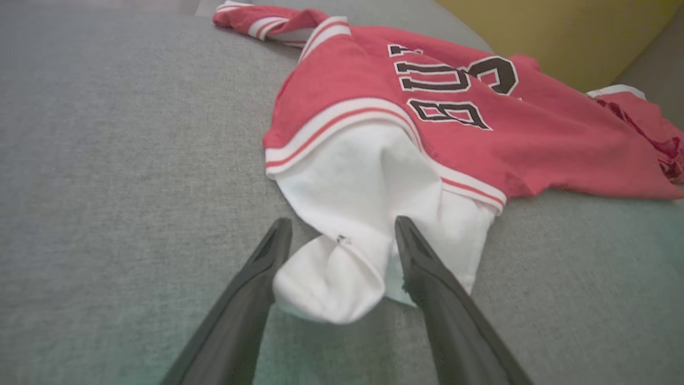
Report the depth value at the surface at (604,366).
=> 4.9 inches
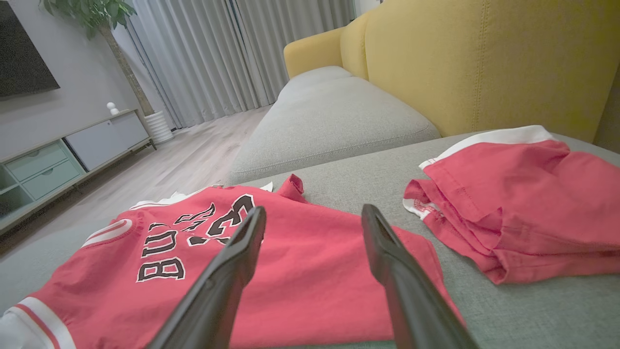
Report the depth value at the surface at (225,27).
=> 119.7 inches
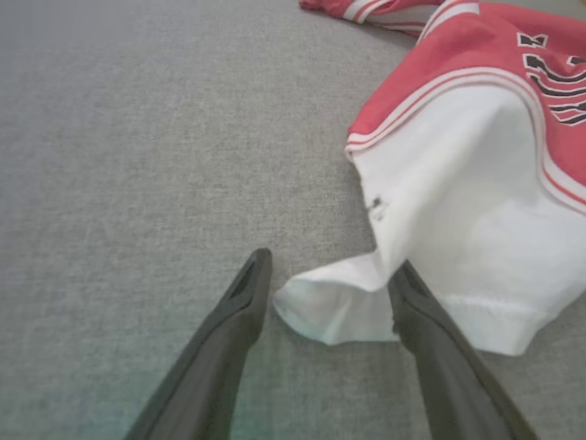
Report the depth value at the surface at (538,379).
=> 3.5 inches
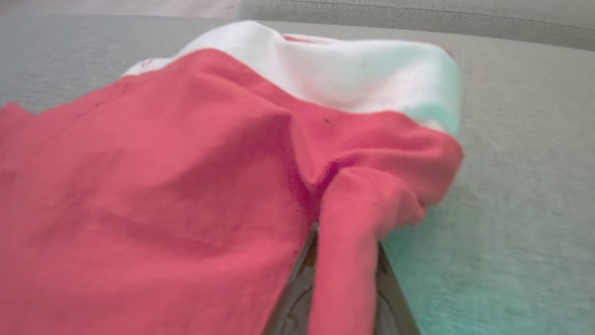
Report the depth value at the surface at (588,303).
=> 3.5 inches
